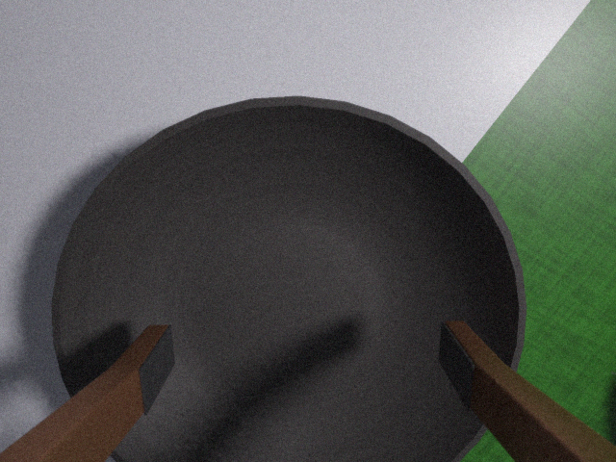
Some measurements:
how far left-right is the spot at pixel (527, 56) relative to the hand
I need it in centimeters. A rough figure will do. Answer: right by 9
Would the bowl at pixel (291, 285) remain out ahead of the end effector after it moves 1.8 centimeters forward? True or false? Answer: True.
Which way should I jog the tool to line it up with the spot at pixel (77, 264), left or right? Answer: left
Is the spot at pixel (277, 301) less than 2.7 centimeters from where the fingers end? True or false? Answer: False.
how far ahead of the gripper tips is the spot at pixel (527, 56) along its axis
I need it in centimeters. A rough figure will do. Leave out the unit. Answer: 5
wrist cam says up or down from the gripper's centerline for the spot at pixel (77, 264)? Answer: up
